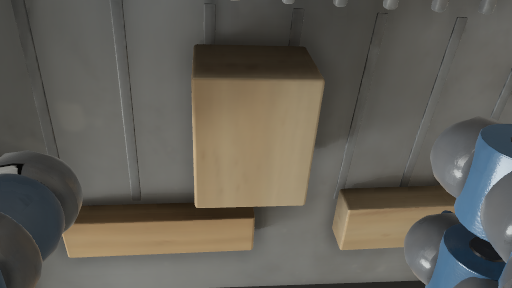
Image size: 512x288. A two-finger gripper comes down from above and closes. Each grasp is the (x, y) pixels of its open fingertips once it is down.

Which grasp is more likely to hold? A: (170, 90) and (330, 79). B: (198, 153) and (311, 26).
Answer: A

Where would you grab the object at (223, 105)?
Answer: [[161, 116], [331, 115]]

